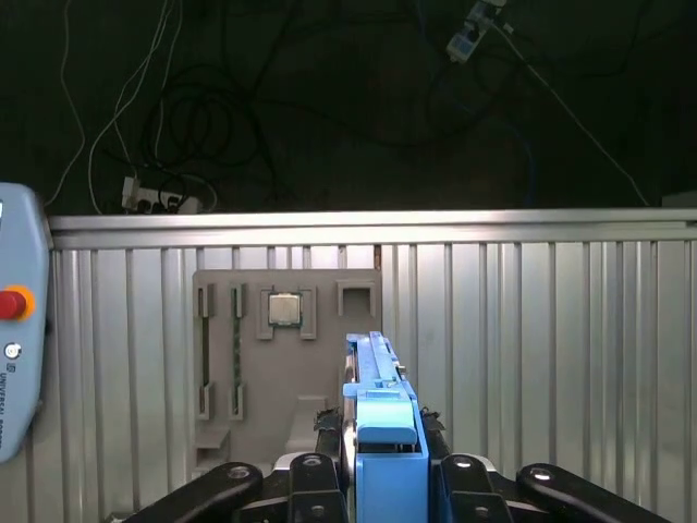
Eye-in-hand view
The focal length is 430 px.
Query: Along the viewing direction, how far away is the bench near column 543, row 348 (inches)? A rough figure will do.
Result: 19 inches.
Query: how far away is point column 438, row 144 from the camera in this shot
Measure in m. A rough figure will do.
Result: 1.29 meters.
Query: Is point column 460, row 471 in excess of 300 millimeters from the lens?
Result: Nope.
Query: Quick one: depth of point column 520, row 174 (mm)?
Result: 1291 millimeters.
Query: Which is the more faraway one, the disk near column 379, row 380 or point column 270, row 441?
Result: Point column 270, row 441.
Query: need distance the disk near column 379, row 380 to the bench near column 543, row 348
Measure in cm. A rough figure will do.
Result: 39 centimeters.
